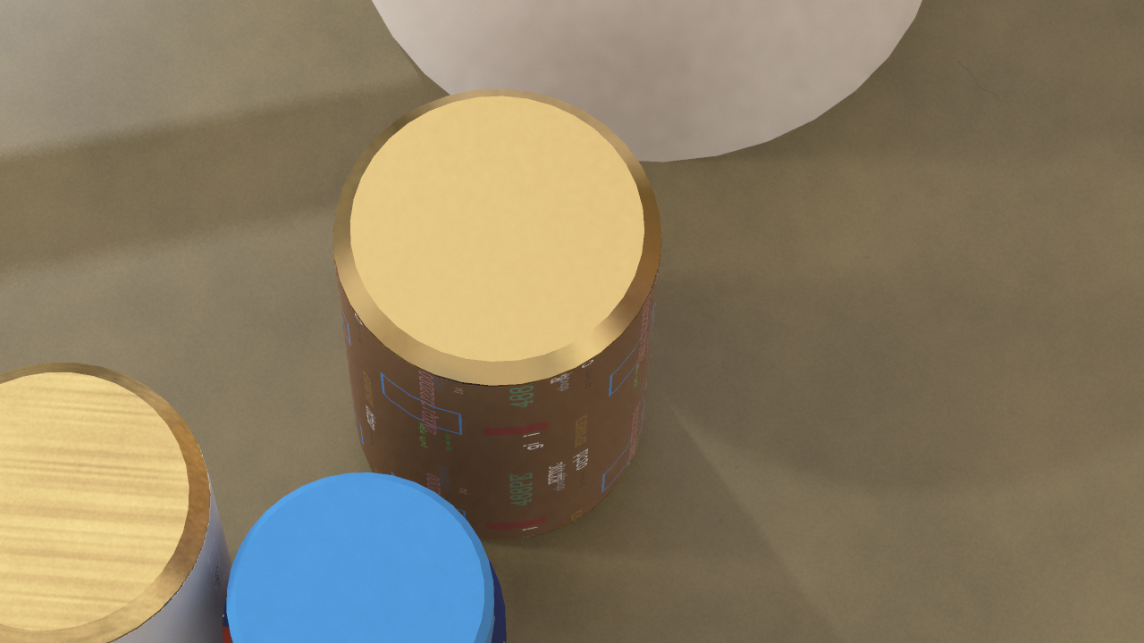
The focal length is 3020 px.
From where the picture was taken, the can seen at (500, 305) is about 67 centimetres away.
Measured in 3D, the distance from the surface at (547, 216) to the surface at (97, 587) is 13 centimetres.
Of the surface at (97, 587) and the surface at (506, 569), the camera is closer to the surface at (97, 587).
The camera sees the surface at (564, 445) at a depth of 71 centimetres.
